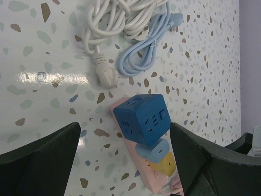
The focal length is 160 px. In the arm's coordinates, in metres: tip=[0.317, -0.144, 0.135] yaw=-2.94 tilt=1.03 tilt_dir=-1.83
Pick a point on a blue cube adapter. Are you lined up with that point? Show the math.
Blue cube adapter: pixel (140, 118)
Spot straight below the gripper: (78, 116)
Error right in the picture ~ 0.054 m
Error up in the picture ~ 0.001 m
Picture right, in the arm's axes = (cos(yaw), sin(yaw)) = (cos(-2.94), sin(-2.94)) = (-0.980, -0.200)
Picture up, in the arm's axes = (-sin(yaw), cos(yaw)) = (0.200, -0.980)
Move = error right * picture right + error up * picture up = 0.054 * (-0.980, -0.200) + 0.001 * (0.200, -0.980) = (-0.053, -0.012) m
New position = tip + move = (0.317, -0.144) + (-0.053, -0.012) = (0.264, -0.156) m
Distance to move = sqrt((-0.053)**2 + (-0.012)**2) = 0.054 m
Lined up (within 0.02 m)? 0.054 >= 0.02, so no
